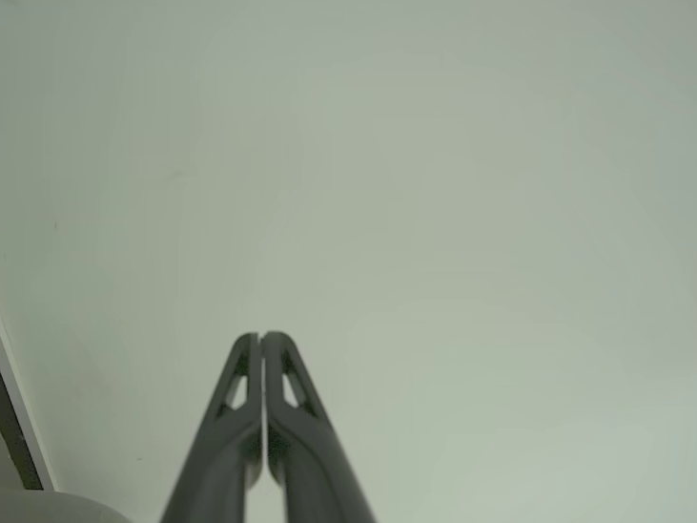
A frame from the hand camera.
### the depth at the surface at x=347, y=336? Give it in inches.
29.9 in.

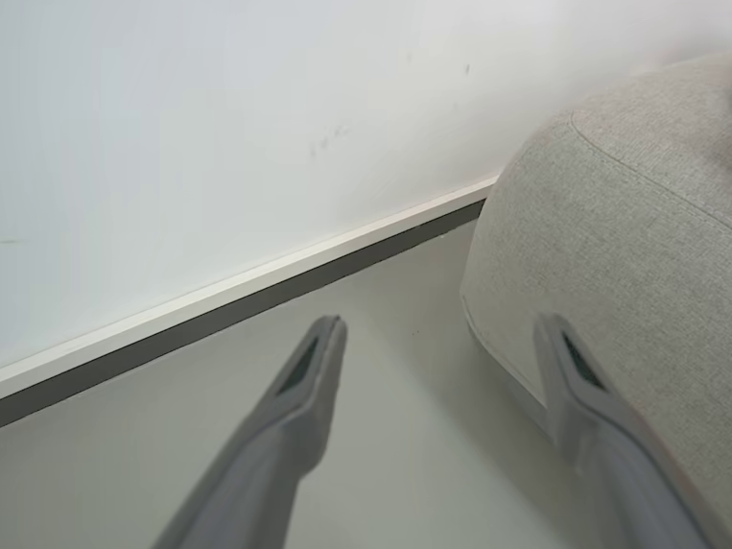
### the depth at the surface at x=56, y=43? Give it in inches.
13.7 in.

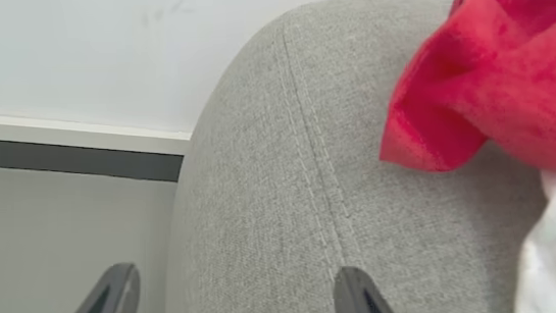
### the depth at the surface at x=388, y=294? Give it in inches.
4.7 in.

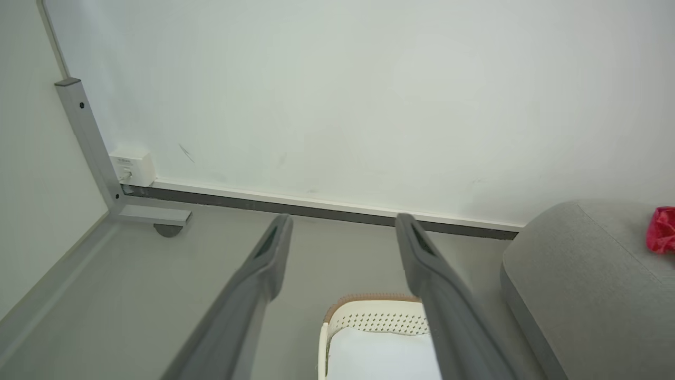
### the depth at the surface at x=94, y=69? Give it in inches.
22.8 in.

